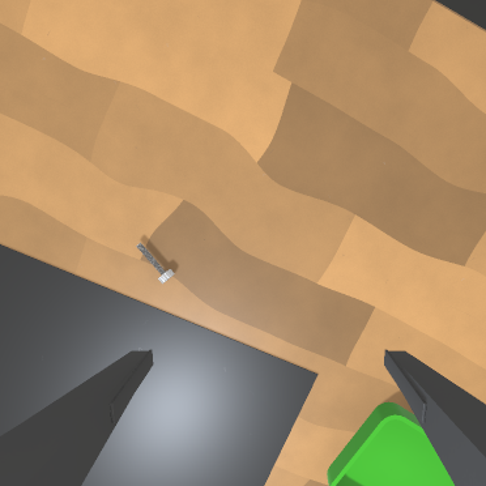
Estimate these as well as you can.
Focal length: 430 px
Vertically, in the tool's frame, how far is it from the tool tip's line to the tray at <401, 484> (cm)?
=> down: 18.6
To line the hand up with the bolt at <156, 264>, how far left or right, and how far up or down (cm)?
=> left: 8.4; up: 0.2
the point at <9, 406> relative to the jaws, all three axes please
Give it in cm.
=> left: 21.6; down: 11.9; forward: 19.0
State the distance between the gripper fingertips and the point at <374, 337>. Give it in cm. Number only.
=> 20.7
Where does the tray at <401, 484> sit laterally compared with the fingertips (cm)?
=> right: 11.2
